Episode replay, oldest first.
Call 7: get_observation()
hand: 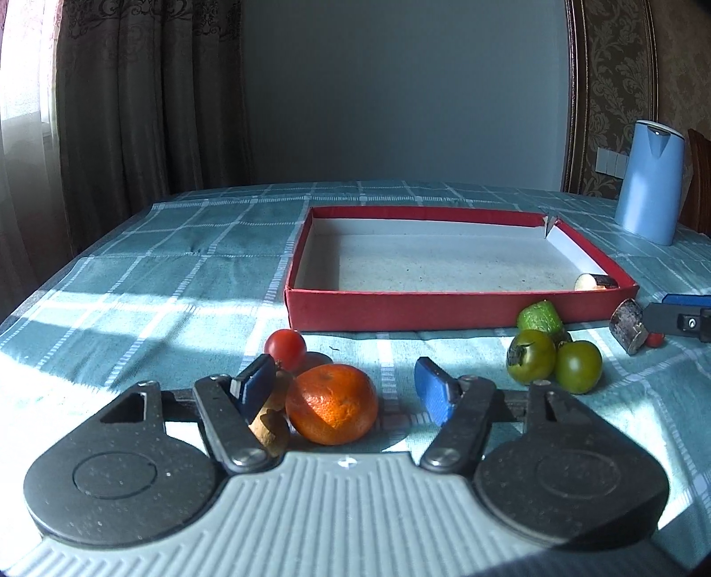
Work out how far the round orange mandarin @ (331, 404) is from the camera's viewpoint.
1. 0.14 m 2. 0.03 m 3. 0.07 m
1. 0.14 m
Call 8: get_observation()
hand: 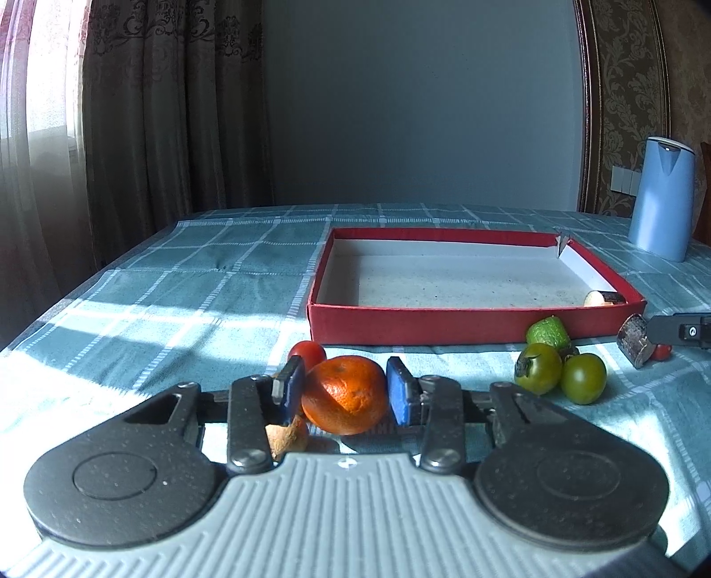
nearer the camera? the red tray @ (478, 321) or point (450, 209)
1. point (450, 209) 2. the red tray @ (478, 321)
2. the red tray @ (478, 321)
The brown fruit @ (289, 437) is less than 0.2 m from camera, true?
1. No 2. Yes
2. Yes
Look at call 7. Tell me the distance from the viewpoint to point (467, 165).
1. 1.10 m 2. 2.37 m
1. 1.10 m
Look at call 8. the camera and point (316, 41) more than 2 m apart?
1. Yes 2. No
2. No
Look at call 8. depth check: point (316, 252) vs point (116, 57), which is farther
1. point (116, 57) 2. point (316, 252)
1. point (116, 57)
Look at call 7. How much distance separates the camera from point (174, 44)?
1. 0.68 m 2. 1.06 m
1. 0.68 m
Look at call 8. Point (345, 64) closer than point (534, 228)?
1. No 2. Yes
1. No
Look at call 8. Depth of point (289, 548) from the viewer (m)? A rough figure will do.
0.04 m.
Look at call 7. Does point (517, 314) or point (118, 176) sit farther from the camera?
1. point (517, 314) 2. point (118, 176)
2. point (118, 176)
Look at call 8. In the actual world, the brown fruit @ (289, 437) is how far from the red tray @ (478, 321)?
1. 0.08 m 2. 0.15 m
2. 0.15 m
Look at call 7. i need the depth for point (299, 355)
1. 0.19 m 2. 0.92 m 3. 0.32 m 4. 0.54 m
1. 0.19 m
